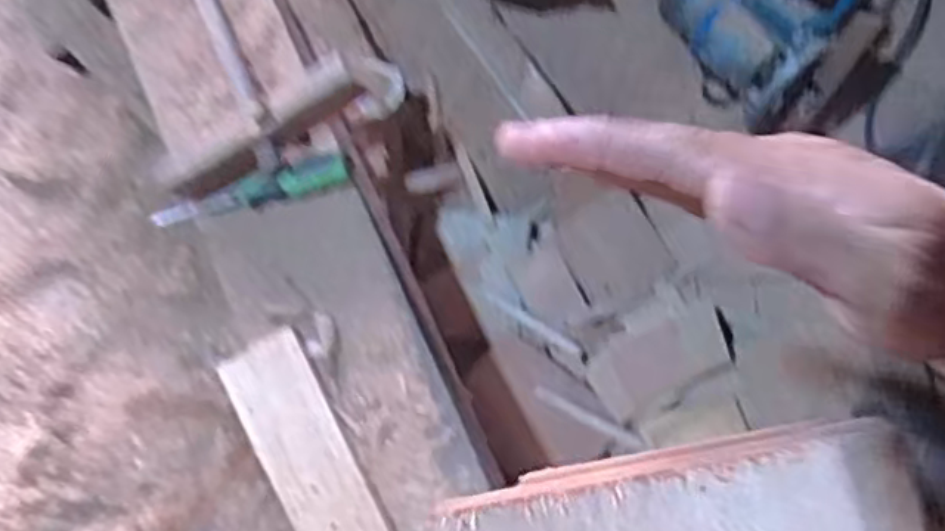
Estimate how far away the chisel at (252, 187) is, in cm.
83.4
